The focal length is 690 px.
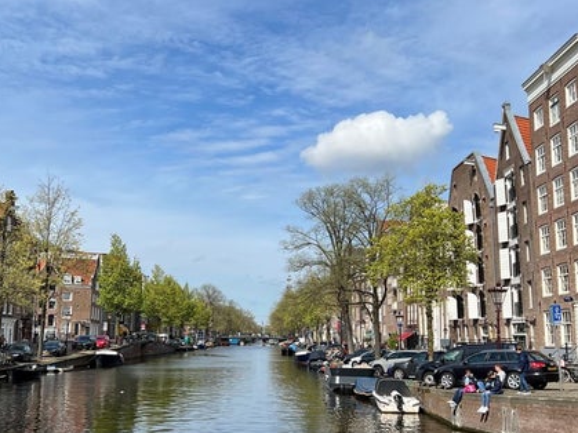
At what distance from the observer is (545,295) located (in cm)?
4673

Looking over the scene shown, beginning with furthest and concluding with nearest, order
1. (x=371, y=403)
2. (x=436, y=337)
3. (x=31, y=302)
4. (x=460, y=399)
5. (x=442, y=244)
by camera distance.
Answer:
(x=436, y=337)
(x=31, y=302)
(x=442, y=244)
(x=371, y=403)
(x=460, y=399)

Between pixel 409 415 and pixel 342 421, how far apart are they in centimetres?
400

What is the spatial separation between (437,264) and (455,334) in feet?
78.3

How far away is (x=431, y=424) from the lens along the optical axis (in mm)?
28040

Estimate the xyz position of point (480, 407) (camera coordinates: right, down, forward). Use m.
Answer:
(6.83, 6.82, 24.54)

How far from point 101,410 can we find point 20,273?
21642mm

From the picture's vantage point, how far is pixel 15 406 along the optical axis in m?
30.6

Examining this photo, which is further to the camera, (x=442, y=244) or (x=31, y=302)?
(x=31, y=302)

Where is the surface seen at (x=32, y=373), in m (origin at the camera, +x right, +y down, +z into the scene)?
(-17.91, 10.94, 47.56)

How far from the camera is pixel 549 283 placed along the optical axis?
4665 centimetres

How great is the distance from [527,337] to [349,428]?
90.6 ft

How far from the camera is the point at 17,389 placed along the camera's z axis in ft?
128

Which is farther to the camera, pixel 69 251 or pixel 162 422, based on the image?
pixel 69 251

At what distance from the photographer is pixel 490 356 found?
30.5m

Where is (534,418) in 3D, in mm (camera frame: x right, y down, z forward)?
(7944, 6551, 22313)

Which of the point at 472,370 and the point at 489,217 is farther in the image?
the point at 489,217

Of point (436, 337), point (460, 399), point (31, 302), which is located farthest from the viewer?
point (436, 337)

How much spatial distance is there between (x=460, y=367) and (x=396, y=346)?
4371 cm

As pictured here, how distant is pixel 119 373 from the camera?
58.1 metres

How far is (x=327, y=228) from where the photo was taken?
229ft

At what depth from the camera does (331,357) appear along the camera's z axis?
67251 millimetres

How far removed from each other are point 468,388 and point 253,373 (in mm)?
38706
